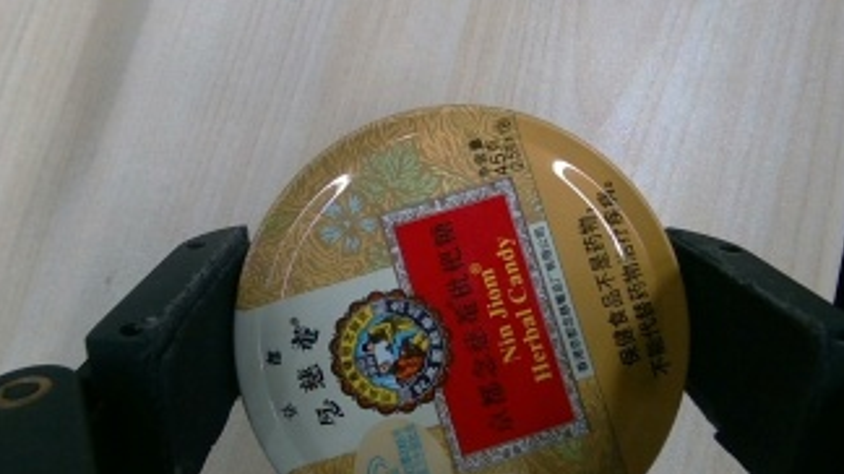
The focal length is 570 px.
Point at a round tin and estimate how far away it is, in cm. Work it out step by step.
Location: (462, 311)
Opposite edges: (238, 321), (686, 321)
Apparent span = 686 - 238 = 448 px
True span ~ 6.4 cm
Depth = focal length * true span / apparent span = 570 * 6.4 / 448 = 8.1 cm
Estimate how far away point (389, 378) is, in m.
0.079
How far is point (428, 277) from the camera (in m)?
0.079
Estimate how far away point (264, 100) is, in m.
0.139
